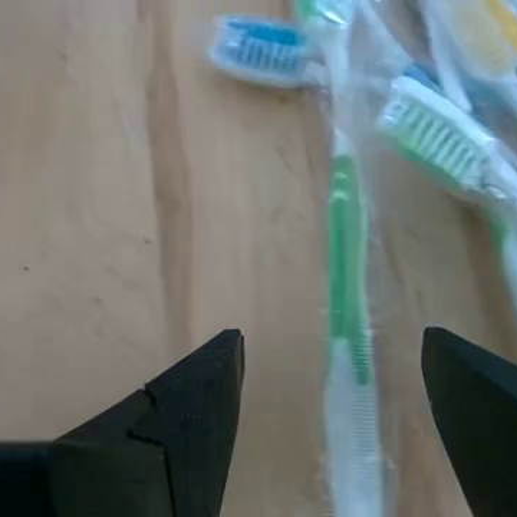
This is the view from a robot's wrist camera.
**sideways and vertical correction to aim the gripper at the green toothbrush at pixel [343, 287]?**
0.6 cm to the right and 0.5 cm up, then it's aligned.

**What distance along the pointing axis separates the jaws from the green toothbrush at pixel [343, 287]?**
Roughly 2.3 cm ahead of the tips.

